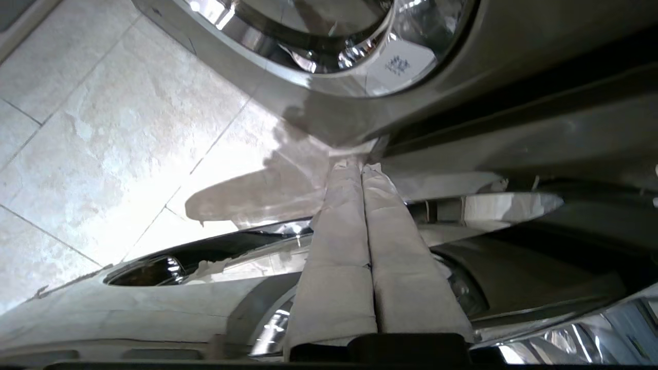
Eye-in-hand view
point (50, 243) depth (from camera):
82.8 cm
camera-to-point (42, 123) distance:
83.0 cm
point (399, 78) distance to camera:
39.5 cm
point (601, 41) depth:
23.3 cm
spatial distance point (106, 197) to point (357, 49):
78.2 cm
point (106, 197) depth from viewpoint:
85.3 cm
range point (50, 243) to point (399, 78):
93.3 cm
